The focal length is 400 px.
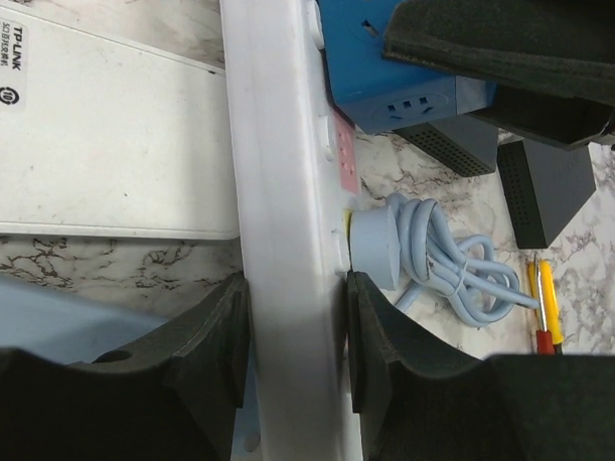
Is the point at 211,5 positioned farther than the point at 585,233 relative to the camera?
No

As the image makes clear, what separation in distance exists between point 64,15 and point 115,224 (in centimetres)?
8.2

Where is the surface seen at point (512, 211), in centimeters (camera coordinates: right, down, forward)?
(18.4, -1.7, 34.8)

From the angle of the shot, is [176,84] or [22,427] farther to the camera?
[176,84]

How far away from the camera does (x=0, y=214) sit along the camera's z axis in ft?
0.375

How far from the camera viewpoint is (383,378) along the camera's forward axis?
0.060 metres

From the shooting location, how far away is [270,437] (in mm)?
130

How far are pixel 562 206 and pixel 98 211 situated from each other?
0.389 m

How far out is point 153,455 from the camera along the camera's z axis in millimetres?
62

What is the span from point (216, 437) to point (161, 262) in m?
0.089

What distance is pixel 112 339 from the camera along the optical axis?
0.134 metres

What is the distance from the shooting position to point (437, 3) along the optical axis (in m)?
0.122

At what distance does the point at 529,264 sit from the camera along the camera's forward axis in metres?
0.367

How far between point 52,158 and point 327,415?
118 mm

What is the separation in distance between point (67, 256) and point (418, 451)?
137 mm

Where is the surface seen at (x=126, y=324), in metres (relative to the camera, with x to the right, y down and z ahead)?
(-0.063, 0.033, 0.138)

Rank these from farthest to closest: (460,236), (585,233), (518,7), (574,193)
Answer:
(585,233) > (574,193) > (460,236) > (518,7)

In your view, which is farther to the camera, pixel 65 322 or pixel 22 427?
pixel 65 322

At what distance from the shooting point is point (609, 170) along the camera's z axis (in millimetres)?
549

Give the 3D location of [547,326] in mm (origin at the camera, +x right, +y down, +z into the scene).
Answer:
(226, 91, 362)

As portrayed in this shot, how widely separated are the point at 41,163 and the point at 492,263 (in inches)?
10.29

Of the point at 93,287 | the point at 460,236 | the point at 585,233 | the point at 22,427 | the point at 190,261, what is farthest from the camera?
the point at 585,233

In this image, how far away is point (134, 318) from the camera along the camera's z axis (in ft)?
0.468
